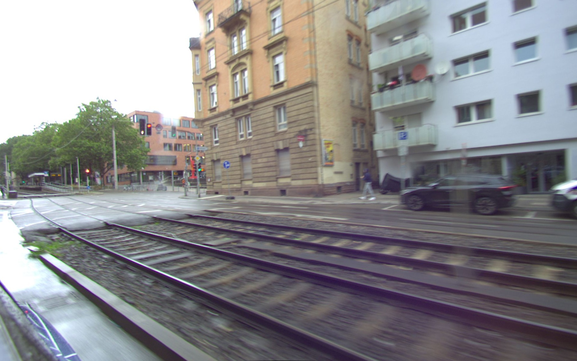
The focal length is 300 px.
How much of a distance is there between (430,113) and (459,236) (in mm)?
14140

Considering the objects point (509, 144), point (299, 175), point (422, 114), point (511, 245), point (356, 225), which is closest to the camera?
point (511, 245)

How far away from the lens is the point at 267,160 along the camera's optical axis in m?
24.1

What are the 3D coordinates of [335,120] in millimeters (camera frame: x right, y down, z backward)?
(3883, -4391, -22809)

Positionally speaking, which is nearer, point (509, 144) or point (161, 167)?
point (509, 144)

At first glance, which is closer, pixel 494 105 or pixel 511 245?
pixel 511 245

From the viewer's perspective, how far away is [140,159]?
59745 mm

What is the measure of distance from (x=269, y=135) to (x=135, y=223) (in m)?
13.8

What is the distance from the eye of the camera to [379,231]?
8.27 metres

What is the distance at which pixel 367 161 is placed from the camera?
25920 mm

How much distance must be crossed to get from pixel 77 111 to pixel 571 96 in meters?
67.3

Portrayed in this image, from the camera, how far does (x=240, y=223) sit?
10840 millimetres

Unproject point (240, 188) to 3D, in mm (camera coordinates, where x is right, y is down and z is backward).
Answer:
(-3834, 752, -26639)

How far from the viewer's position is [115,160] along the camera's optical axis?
5564 cm

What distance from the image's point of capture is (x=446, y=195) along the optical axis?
12668mm

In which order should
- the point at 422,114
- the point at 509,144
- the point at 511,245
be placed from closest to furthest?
the point at 511,245 < the point at 509,144 < the point at 422,114

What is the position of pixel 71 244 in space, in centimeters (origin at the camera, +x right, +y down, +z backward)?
(-602, 178, -851)

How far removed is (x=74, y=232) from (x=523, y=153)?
72.5ft

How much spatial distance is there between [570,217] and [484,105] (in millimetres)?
8929

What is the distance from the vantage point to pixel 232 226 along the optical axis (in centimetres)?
1090

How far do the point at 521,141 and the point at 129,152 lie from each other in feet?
210

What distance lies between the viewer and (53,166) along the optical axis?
242ft

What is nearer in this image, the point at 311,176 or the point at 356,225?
the point at 356,225
